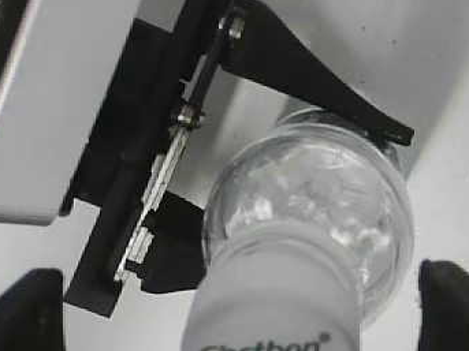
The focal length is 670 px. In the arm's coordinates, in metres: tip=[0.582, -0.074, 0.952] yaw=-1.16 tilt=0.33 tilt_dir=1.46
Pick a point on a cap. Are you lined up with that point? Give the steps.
Cap: pixel (274, 348)
Spot straight below the gripper: (241, 318)
Gap right in the image ~ 0.007 m
Gap up in the image ~ -0.001 m
Image right, in the arm's axes = (cos(yaw), sin(yaw)) = (cos(-1.16), sin(-1.16)) = (0.399, -0.917)
Image up, in the arm's axes = (-sin(yaw), cos(yaw)) = (0.917, 0.399)
Move = gap right * image right + gap up * image up = 0.007 * (0.399, -0.917) + (-0.001) * (0.917, 0.399) = (0.002, -0.007) m
Goal = tip + move = (0.582, -0.074) + (0.002, -0.007) = (0.584, -0.081) m
Length of the move = sqrt(0.002**2 + (-0.007)**2) = 0.007 m
Lined up (within 0.02 m)? 0.007 < 0.02, so yes
